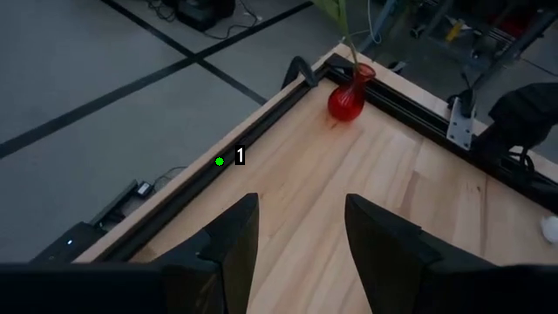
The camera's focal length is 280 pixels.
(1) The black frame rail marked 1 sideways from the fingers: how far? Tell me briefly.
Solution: Roughly 10.0 cm left.
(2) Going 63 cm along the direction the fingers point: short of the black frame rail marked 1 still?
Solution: No.
